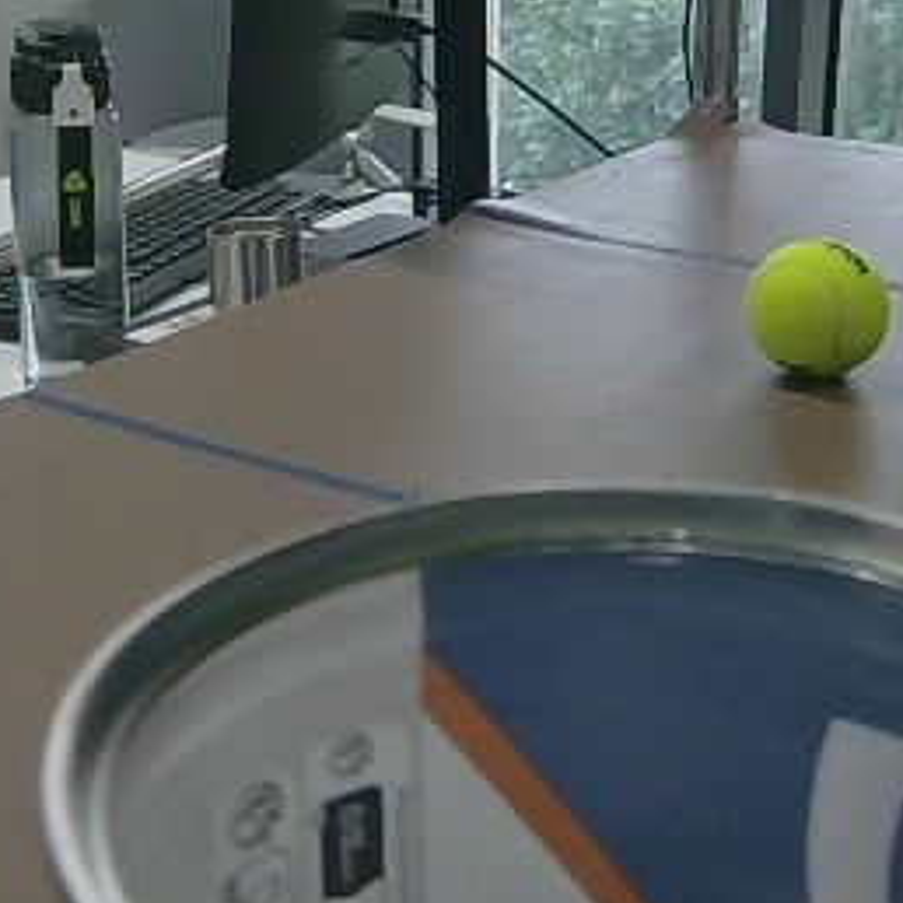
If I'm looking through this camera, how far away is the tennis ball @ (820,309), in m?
The tennis ball @ (820,309) sits about 0.759 m away.
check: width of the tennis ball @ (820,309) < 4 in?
yes
